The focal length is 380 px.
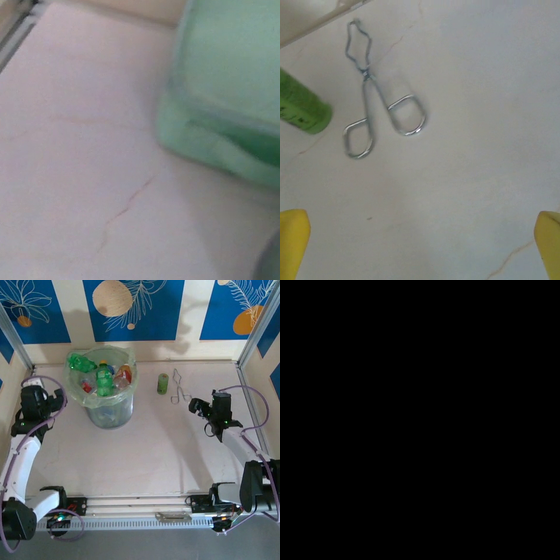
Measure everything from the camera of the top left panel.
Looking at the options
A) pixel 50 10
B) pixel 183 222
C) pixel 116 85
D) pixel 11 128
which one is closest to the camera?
pixel 183 222

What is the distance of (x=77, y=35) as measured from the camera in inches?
19.34

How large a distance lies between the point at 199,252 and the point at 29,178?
17.7 cm

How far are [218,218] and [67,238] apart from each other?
145 mm

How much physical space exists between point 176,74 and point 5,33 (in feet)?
0.857

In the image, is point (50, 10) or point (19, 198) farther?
point (50, 10)

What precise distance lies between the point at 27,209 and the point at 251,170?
0.701 feet

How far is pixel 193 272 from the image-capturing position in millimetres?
336

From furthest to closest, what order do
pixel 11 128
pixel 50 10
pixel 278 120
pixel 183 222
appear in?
pixel 50 10 > pixel 11 128 > pixel 183 222 > pixel 278 120

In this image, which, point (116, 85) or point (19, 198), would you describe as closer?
point (19, 198)

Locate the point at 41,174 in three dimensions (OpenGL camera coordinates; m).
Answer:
(-0.097, -0.034, -0.372)

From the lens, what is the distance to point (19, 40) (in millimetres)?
479

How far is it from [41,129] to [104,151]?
7.2cm

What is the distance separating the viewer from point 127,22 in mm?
524

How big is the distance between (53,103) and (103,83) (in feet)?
0.214

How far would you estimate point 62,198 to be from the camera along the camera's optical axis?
36.0 cm

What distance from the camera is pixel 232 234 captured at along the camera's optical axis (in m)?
0.361

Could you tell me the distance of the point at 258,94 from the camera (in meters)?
0.347

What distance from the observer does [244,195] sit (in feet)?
1.268

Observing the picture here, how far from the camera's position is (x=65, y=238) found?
1.111 ft

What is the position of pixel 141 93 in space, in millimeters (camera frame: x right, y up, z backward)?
(2, 54, -447)

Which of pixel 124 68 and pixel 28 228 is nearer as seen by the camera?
pixel 28 228

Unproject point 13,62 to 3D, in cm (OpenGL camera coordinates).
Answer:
(-15.2, 9.4, -45.2)
